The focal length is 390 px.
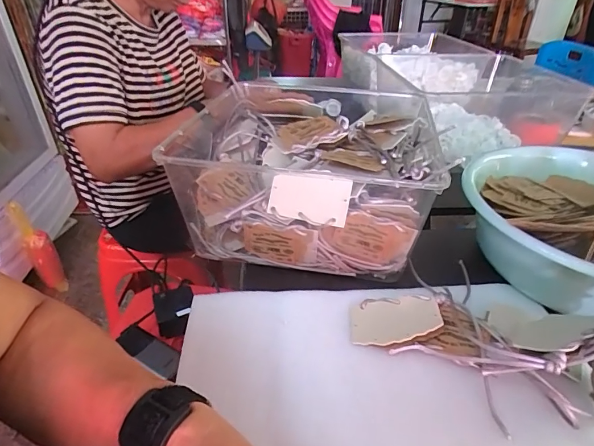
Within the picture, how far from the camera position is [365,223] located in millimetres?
428

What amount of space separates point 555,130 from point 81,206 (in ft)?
6.34

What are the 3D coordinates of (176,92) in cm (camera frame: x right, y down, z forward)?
(-28.9, -31.3, 94.1)

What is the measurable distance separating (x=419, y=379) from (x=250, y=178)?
281mm

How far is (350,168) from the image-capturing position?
417 millimetres

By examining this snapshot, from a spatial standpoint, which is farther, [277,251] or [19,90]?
[19,90]

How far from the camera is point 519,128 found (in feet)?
3.11

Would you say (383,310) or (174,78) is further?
(174,78)

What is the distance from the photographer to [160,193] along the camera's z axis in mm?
878

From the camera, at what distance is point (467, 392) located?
0.33 meters

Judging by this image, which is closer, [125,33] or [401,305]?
[401,305]

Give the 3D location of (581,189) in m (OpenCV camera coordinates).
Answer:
(0.403, -0.048, 0.556)

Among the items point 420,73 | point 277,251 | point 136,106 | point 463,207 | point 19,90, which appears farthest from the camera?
point 19,90

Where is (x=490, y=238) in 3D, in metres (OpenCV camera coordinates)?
(0.212, 0.017, 0.429)

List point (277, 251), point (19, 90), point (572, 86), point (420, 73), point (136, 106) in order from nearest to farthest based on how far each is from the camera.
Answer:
point (277, 251)
point (136, 106)
point (420, 73)
point (572, 86)
point (19, 90)

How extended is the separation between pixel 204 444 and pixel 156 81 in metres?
0.84

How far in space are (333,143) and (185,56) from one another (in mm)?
685

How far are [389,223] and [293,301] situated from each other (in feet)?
0.44

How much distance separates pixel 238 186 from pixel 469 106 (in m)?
0.72

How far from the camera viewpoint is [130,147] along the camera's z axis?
2.556ft

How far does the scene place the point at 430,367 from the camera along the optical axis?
1.156 ft

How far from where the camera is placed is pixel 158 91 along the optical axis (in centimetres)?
87.4

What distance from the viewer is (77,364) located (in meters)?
0.26
